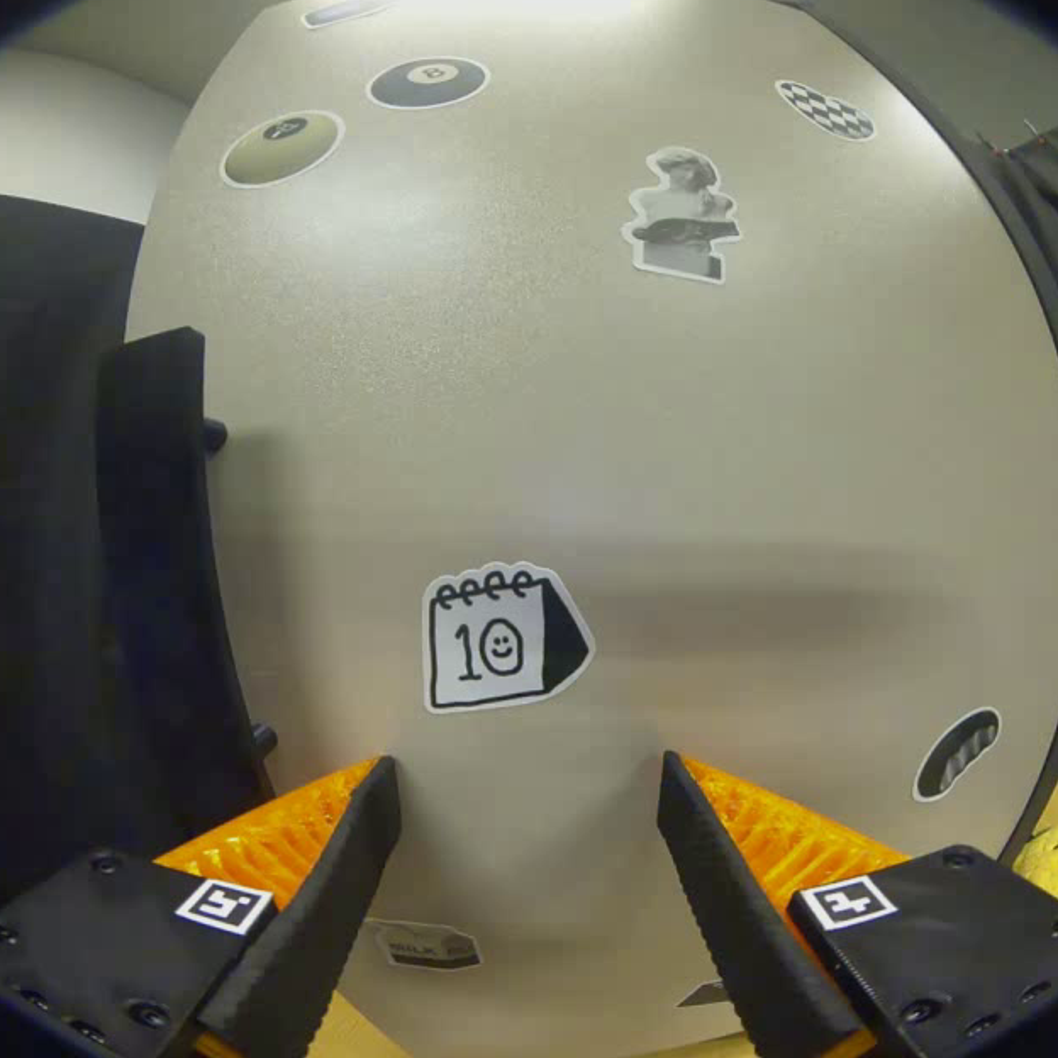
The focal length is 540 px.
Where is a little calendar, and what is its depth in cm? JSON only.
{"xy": [511, 645], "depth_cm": 14.5}
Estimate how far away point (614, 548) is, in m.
0.144
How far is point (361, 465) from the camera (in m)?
0.143
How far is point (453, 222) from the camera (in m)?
0.139
